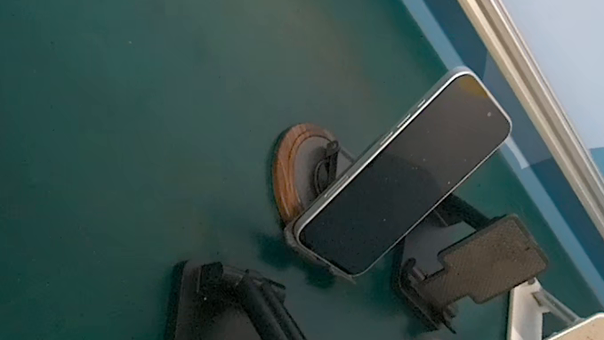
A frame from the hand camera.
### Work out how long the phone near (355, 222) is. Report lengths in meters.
0.146 m

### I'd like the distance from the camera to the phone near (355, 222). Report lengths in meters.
0.375 m

